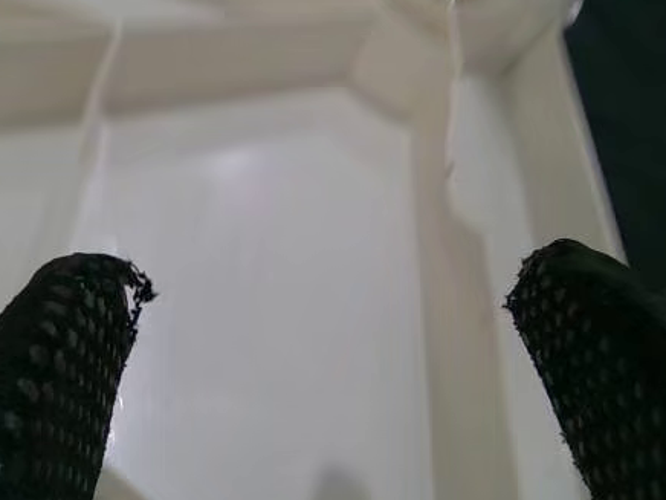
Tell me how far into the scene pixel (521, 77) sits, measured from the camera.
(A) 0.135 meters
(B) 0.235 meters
(B) 0.235 meters
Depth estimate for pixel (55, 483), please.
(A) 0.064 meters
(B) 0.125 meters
(A) 0.064 meters
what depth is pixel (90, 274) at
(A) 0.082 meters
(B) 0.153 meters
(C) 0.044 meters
(A) 0.082 meters
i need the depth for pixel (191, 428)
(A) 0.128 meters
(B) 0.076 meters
(A) 0.128 meters
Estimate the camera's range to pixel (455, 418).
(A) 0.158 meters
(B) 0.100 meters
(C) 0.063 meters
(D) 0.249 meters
(A) 0.158 meters
